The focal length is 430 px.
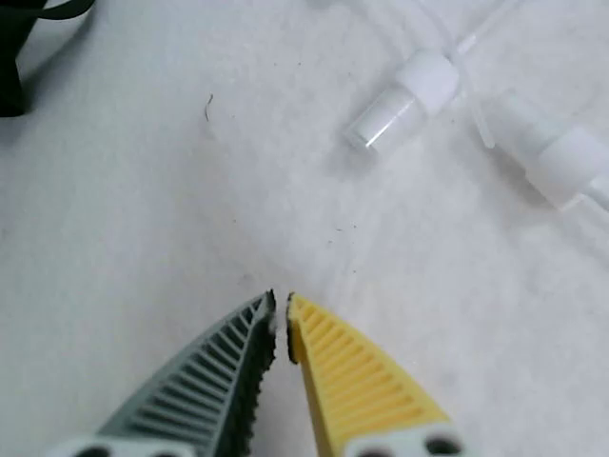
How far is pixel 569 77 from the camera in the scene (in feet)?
0.544

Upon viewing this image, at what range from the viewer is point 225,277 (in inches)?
6.93

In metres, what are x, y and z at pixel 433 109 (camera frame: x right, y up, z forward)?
(0.050, 0.046, 0.165)

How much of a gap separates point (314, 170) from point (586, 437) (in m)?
0.131

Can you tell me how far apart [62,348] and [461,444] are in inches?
6.71

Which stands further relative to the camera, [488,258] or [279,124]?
[279,124]

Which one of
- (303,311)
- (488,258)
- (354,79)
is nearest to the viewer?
(303,311)

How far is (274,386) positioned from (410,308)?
0.057 m

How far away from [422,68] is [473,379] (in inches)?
4.44

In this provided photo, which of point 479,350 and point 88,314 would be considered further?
point 88,314

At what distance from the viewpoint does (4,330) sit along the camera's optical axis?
195mm

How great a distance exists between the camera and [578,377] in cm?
13.7

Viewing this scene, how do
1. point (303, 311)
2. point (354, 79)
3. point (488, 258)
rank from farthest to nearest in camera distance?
point (354, 79) → point (488, 258) → point (303, 311)

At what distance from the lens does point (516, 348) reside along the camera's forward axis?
0.143m

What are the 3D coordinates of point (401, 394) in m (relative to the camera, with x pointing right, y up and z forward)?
(0.021, -0.035, 0.091)

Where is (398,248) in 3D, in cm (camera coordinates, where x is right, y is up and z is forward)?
(3.6, -0.7, 16.3)

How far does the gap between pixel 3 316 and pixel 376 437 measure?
0.192m

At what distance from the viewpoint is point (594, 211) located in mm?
150

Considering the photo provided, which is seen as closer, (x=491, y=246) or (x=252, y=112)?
(x=491, y=246)

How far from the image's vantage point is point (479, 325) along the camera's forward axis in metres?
0.148

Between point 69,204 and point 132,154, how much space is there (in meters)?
0.038

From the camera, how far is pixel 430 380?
0.482ft

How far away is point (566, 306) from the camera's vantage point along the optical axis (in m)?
0.144
